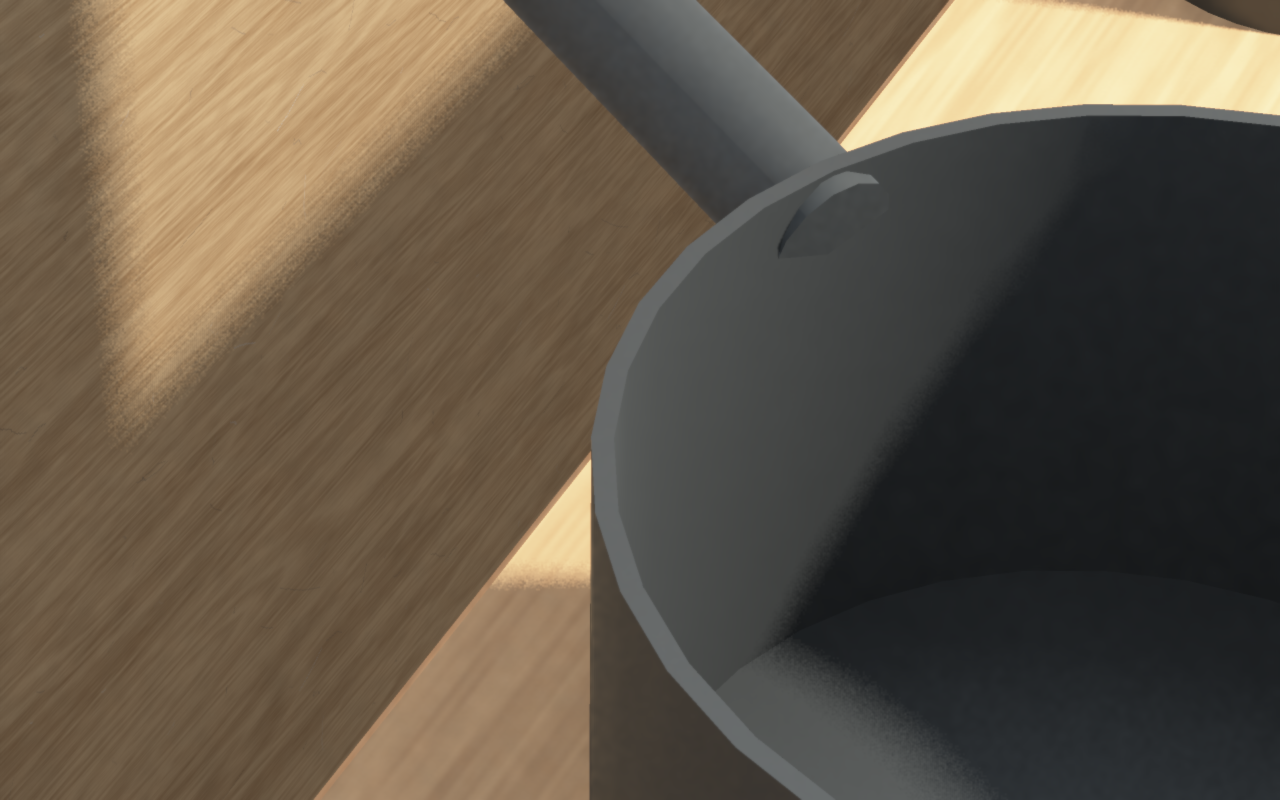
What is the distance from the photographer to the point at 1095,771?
0.500 meters

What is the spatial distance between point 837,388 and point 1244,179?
0.228ft

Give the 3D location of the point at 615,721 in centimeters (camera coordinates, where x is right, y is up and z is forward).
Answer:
(-0.3, -4.2, 41.2)

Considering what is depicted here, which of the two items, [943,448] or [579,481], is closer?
[943,448]

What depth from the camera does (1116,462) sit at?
52.1 centimetres

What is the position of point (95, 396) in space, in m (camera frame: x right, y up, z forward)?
(-0.161, 0.001, 0.940)

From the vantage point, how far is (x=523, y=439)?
4.193 feet

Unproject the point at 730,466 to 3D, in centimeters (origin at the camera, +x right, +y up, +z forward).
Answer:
(1.4, -1.0, 48.2)

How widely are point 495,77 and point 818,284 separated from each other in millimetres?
671

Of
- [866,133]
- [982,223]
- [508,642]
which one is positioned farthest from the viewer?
[866,133]

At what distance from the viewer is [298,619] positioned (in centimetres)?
113.0

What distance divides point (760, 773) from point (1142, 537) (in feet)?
0.568

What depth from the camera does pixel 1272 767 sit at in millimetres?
502

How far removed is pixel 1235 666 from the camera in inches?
20.45

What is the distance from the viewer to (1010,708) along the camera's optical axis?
510 mm

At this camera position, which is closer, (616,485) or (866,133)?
(616,485)

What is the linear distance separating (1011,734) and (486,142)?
0.668 m

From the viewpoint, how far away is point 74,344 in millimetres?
919

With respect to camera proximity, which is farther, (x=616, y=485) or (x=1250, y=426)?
(x=1250, y=426)

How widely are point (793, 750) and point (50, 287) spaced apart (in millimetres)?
447

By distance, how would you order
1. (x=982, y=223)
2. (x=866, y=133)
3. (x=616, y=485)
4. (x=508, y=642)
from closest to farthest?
1. (x=616, y=485)
2. (x=982, y=223)
3. (x=508, y=642)
4. (x=866, y=133)

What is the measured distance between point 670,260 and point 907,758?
88.0cm

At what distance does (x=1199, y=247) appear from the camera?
19.44 inches
